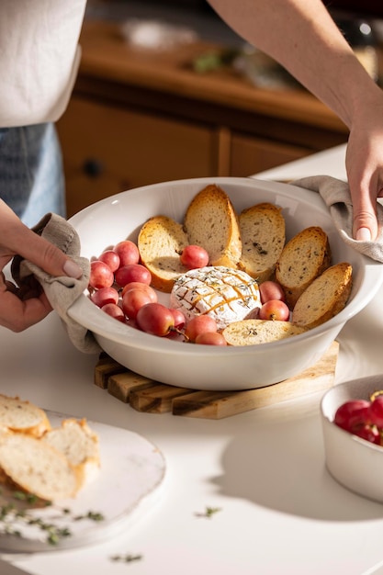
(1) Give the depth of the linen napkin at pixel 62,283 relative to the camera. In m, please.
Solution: About 1.44m.
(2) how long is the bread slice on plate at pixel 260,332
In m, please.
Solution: My estimate is 0.09m.
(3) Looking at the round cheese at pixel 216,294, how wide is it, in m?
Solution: 0.09m, roughly.
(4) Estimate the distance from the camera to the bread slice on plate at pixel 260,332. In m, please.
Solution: Around 1.47m.
